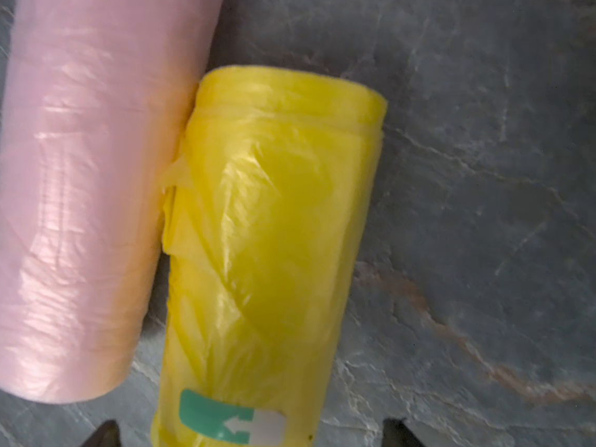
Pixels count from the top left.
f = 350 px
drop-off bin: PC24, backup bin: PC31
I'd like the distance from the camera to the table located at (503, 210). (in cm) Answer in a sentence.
In this image, the depth of the table located at (503, 210) is roughly 12.7 centimetres.
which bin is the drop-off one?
PC24
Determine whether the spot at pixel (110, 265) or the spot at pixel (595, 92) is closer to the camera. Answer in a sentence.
In the depth comparison of the spot at pixel (110, 265) and the spot at pixel (595, 92), the closer one is the spot at pixel (110, 265).
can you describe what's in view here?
two rolls of thin, shiny plastic, one pink and one yellow, are lying next to each other on a dark grey stone-look surface with pale and rusty veins. the yellow one has a green and white sticker with an arrow on it. dark tips, probably from a gripper, poke in at the bottom edge.
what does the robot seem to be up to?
it looks like it's lining up its gripper to pick up the yellow roll.
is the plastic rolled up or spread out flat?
rolled up
